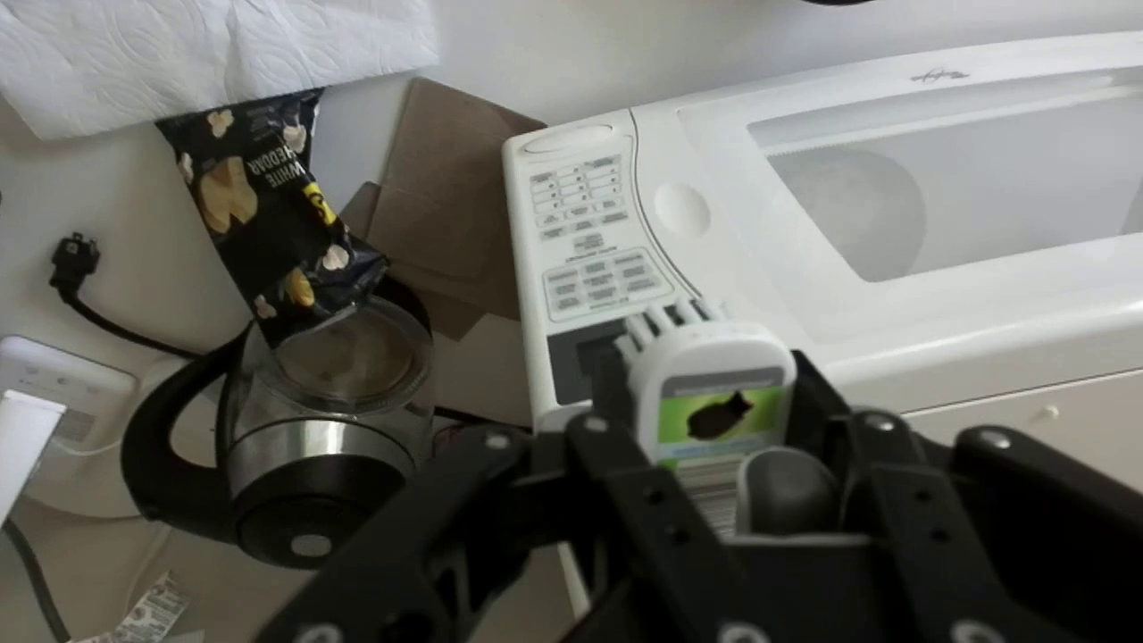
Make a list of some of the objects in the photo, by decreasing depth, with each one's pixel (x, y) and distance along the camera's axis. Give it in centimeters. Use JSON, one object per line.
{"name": "brown cardboard piece", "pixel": [453, 319], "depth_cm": 62.8}
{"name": "white plastic device", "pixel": [95, 396], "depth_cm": 60.4}
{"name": "brown cardboard piece", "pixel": [440, 218], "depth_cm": 54.9}
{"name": "black power plug", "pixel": [76, 257], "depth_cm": 49.7}
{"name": "white microwave", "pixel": [946, 75], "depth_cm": 47.5}
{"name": "black popcorn bag", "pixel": [297, 266], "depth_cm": 44.5}
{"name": "white paper towel", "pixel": [70, 68], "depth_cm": 41.5}
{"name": "white plastic device", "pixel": [710, 389], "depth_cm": 14.9}

